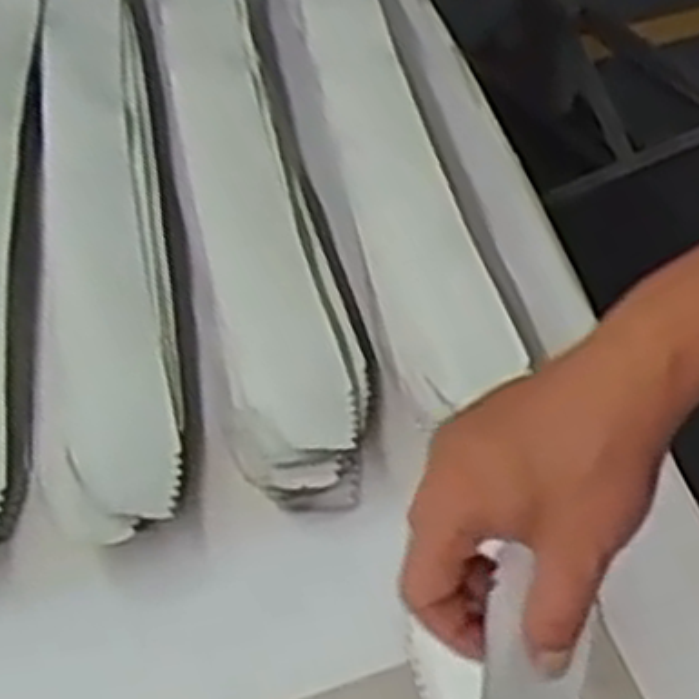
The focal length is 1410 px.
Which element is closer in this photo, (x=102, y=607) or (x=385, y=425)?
(x=102, y=607)

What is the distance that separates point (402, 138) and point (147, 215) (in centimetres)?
15.6

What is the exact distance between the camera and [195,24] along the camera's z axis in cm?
91.1

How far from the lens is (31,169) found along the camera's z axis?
2.817 ft

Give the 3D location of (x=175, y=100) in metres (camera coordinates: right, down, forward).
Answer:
(-0.110, -0.157, 0.892)

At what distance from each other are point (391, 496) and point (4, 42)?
0.487m

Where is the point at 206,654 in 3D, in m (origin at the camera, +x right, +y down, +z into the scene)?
(-0.060, 0.129, 0.616)

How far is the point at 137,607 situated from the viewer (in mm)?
636

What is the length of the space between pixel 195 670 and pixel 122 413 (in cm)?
14.7

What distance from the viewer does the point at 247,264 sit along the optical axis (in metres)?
0.793

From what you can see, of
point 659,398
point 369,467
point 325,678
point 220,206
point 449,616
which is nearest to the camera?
point 659,398

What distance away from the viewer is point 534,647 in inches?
20.03

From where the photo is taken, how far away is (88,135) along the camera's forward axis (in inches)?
34.63

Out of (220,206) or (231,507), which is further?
(220,206)

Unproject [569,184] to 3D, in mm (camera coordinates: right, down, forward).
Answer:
(305, -229, 1941)

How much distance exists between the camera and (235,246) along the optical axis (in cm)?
80.3

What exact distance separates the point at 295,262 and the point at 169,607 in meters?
0.224

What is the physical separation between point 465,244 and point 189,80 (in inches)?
9.63

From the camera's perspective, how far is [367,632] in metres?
0.621

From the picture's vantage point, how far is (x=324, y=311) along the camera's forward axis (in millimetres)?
761

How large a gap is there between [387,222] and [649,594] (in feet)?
0.895

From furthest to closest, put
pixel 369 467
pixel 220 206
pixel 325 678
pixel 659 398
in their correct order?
pixel 220 206
pixel 369 467
pixel 325 678
pixel 659 398

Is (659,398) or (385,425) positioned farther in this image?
(385,425)
